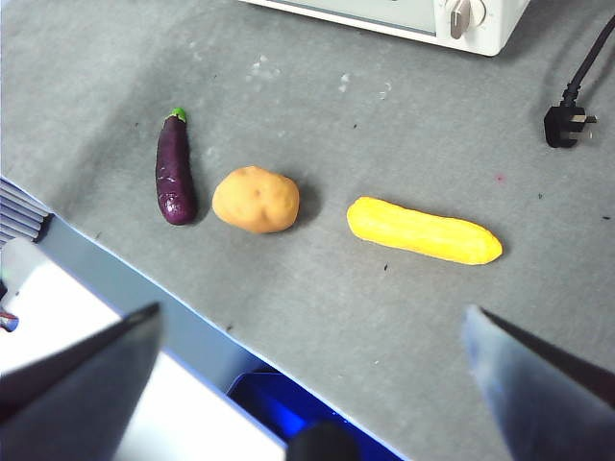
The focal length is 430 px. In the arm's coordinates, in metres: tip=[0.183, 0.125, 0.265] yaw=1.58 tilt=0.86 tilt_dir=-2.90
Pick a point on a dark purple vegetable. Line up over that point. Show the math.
Dark purple vegetable: pixel (174, 178)
Going straight down, the gripper lands at: (393, 396)
Offset right in the image ≈ -0.216 m
Offset up in the image ≈ 0.222 m
Image right, in the arm's axes = (cos(yaw), sin(yaw)) = (cos(1.58), sin(1.58)) = (-0.009, 1.000)
Image up, in the arm's axes = (-sin(yaw), cos(yaw)) = (-1.000, -0.009)
Move = offset right × image right + offset up × image up = -0.216 × (-0.009, 1.000) + 0.222 × (-1.000, -0.009) = (-0.220, -0.218) m
Target = tip + move = (0.183, 0.125) + (-0.220, -0.218) = (-0.037, -0.093) m
Distance to move = √((-0.220)² + (-0.218)²) = 0.310 m
Lined up already (within 0.02 m)? 0.310 ≥ 0.02, so no
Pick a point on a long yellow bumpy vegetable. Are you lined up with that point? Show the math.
Long yellow bumpy vegetable: pixel (379, 221)
Going straight down, the gripper lands at: (393, 396)
Offset right in the image ≈ 0.001 m
Offset up in the image ≈ 0.140 m
Image right, in the arm's axes = (cos(yaw), sin(yaw)) = (cos(1.58), sin(1.58)) = (-0.009, 1.000)
Image up, in the arm's axes = (-sin(yaw), cos(yaw)) = (-1.000, -0.009)
Move = offset right × image right + offset up × image up = 0.001 × (-0.009, 1.000) + 0.140 × (-1.000, -0.009) = (-0.140, 0.000) m
Target = tip + move = (0.183, 0.125) + (-0.140, 0.000) = (0.043, 0.125) m
Distance to move = √((-0.140)² + 0.000²) = 0.140 m
Lined up (within 0.02 m)? 0.140 ≥ 0.02, so no
